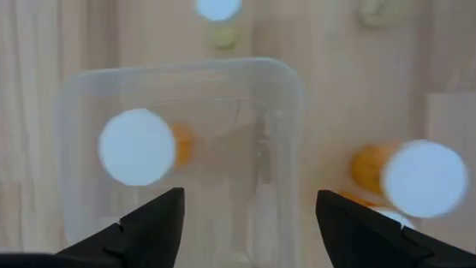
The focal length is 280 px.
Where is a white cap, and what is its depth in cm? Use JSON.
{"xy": [425, 175], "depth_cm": 16.1}
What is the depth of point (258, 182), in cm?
23.1
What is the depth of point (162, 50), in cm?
22.4
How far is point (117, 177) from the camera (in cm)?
16.4
